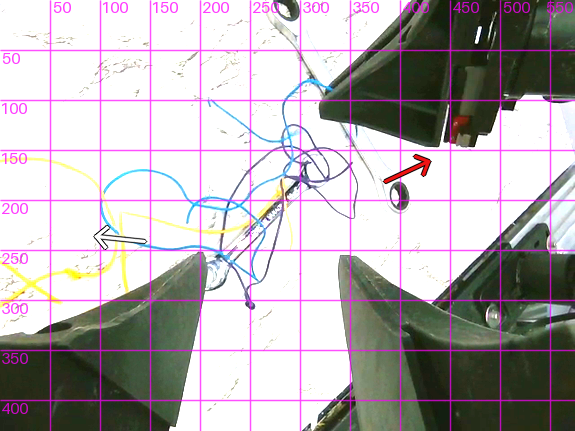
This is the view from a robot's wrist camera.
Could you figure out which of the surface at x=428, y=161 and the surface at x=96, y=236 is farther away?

surface at x=428, y=161

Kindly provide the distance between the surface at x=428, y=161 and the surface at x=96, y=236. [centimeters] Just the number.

33.3

